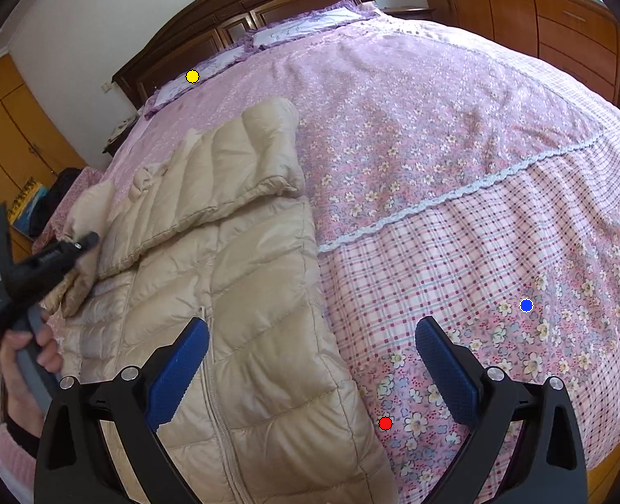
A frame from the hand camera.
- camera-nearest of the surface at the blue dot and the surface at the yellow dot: surface at the blue dot
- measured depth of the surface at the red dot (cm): 10
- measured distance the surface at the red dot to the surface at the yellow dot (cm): 179
